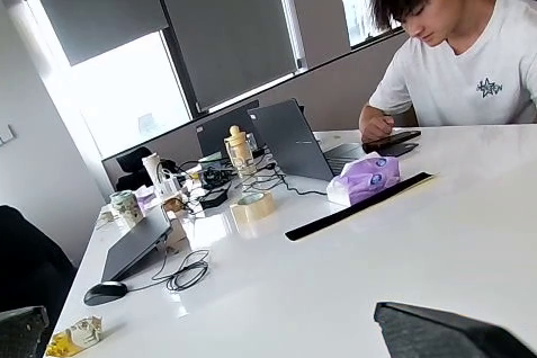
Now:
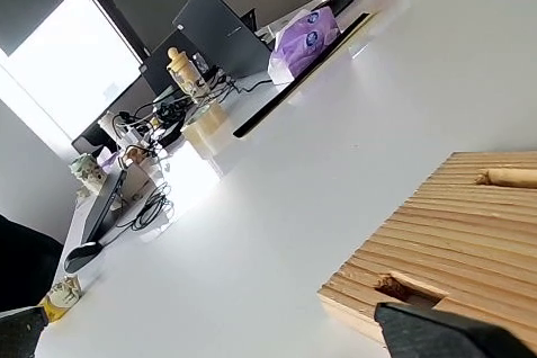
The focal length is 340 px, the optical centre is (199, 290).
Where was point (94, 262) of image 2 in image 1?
[117, 305]
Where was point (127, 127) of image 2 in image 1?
[170, 175]
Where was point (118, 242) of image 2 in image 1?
[147, 294]
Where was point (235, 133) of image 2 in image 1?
[288, 234]
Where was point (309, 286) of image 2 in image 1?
out of view
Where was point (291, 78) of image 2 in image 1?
[347, 203]
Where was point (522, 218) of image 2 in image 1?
out of view
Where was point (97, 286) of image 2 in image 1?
[119, 335]
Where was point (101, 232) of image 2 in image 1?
[128, 274]
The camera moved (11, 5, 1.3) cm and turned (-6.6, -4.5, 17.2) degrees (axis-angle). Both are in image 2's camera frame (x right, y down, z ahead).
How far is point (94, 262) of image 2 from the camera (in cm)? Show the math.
In image 1: (117, 305)
Lens distortion: small
Without the rotation = (117, 305) rotated by (6.6, 4.5, -17.2) degrees = (147, 286)
Disparity in x = 147 - 94 = 53 px
Pixels from centre = 147 - 199 = -52 px
Depth = (focal length × move right - pixels from centre × move ahead) / disparity = (340 × 11 - (-52) × 1.3) / 53 = (3740 - (-67.6)) / 53 = 3807.6 / 53 = 71.8 cm
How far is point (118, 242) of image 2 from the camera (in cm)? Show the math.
In image 1: (147, 294)
Lens distortion: small
Without the rotation = (147, 294) rotated by (6.6, 4.5, -17.2) degrees = (171, 267)
Disparity in x = 171 - 118 = 53 px
Pixels from centre = 171 - 199 = -28 px
Depth = (focal length × move right - pixels from centre × move ahead) / disparity = (340 × 11 - (-28) × 1.3) / 53 = (3740 - (-36.4)) / 53 = 3776.4 / 53 = 71.3 cm
